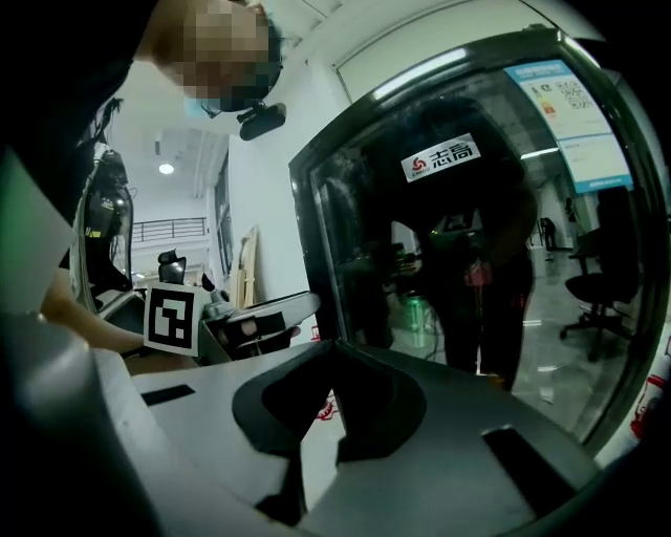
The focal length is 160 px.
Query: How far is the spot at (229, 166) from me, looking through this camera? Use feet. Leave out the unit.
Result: 7.3
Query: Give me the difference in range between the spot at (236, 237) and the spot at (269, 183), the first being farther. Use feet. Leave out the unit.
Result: 2.7
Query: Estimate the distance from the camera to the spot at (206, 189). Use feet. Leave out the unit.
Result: 14.6
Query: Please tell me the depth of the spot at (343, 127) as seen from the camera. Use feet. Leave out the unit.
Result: 0.5
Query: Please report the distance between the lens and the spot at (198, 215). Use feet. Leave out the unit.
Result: 15.2
